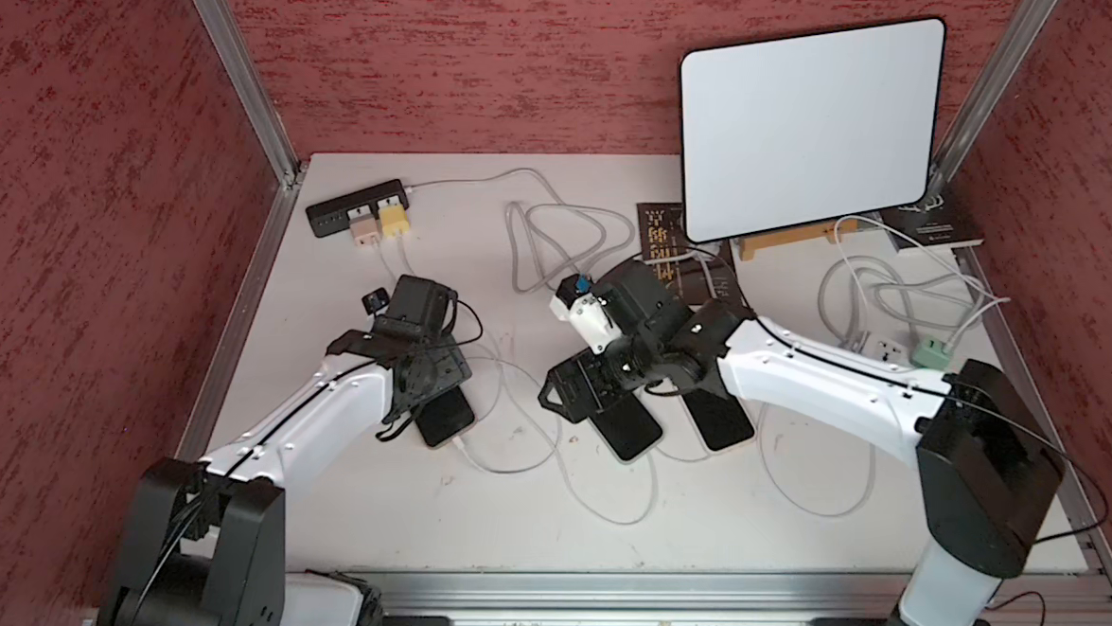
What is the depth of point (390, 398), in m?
0.626
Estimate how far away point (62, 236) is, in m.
0.735
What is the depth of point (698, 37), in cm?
106.2
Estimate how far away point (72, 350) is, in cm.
75.0
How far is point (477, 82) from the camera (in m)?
1.129
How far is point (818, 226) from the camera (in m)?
1.082
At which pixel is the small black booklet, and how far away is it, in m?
(941, 221), 1.151 m
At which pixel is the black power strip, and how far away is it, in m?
(330, 216), 1.118 m
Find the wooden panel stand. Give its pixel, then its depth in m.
(829, 231), 1.077 m
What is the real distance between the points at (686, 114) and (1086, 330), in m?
0.609
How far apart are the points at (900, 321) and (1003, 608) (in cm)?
46.6
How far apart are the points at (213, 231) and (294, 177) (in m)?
0.234
